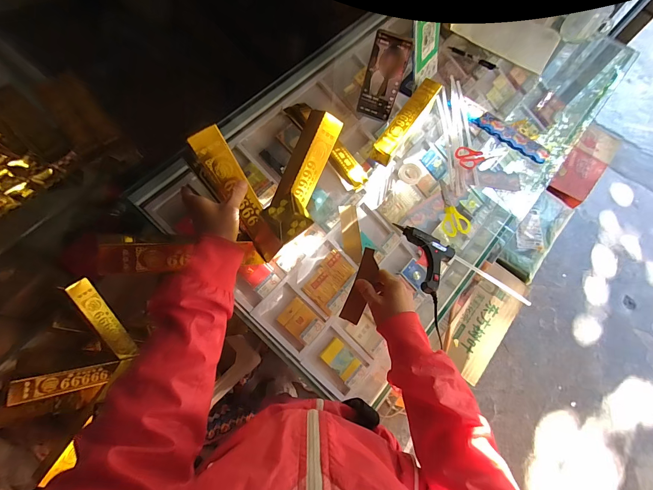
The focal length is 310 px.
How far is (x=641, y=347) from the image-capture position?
1269 mm

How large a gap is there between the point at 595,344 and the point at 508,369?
0.384 meters

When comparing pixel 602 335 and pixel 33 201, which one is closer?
pixel 33 201

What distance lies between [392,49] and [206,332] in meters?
0.589

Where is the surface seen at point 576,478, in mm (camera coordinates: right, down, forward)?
(900, 841, 1106)

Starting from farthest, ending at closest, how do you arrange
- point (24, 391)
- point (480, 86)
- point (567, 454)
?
point (567, 454), point (480, 86), point (24, 391)

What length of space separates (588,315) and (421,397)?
55.40 inches

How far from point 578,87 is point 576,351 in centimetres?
101.4

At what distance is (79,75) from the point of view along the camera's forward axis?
179.9 centimetres

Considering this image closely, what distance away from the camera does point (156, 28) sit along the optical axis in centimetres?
179.0

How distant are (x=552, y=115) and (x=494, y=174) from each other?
1.597 ft

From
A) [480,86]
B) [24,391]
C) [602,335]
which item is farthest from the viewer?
[602,335]

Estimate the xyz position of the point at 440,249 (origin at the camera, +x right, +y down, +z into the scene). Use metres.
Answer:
(0.208, 0.008, 0.560)

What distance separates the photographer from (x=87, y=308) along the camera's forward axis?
63.5 cm

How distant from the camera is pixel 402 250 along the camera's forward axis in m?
0.773

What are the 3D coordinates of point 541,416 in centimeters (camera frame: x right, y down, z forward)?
(83.3, 66.7, 119.0)

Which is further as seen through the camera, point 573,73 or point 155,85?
point 155,85

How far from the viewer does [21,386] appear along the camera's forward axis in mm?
553

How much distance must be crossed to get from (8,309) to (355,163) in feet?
2.603

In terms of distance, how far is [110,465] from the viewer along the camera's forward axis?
0.804ft

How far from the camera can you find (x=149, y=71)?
1878mm

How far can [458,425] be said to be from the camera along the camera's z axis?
1.089ft

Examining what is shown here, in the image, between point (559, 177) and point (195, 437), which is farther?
point (559, 177)
